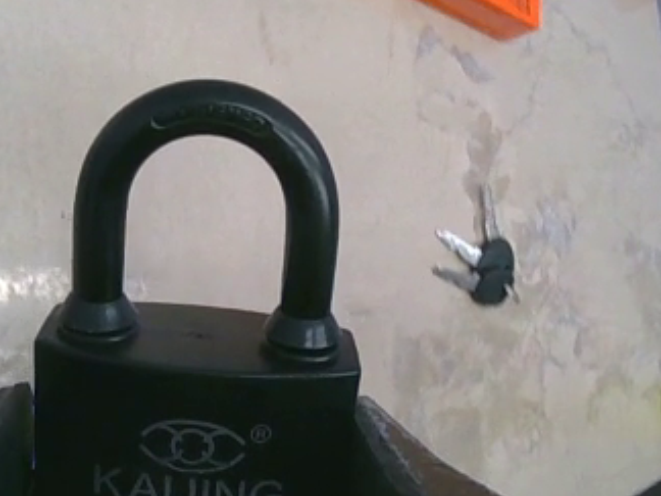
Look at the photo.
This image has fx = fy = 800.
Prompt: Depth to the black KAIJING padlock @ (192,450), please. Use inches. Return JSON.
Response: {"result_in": 4.7}

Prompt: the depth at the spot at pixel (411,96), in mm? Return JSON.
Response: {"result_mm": 428}

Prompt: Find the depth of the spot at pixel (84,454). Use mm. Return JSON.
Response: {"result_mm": 118}

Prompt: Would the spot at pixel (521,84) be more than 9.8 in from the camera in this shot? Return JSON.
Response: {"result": true}

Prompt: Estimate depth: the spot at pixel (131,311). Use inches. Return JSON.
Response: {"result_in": 5.0}

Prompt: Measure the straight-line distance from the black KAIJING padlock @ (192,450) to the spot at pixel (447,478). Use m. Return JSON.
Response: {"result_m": 0.039}

